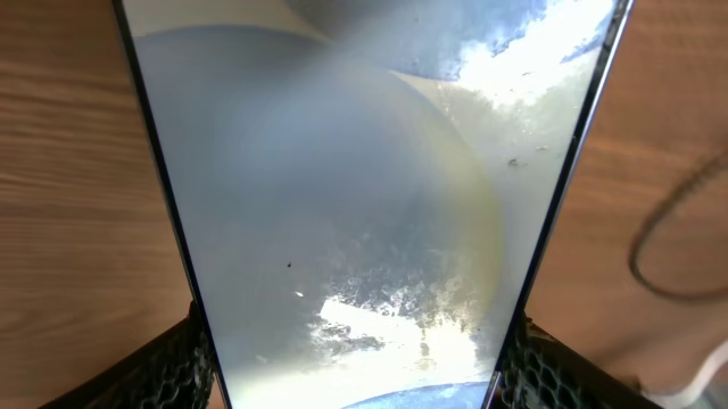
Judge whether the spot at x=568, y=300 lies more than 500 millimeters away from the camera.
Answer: no
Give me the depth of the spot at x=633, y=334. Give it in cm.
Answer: Maybe 41.5 centimeters.
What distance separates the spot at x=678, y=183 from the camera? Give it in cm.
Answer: I'd say 24.5 centimeters.
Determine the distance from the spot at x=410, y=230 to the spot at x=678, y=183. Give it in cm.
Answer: I get 26.6 centimeters.
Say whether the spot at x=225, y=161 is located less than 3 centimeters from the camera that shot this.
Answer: no
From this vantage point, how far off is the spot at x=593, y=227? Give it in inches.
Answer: Approximately 10.4 inches.
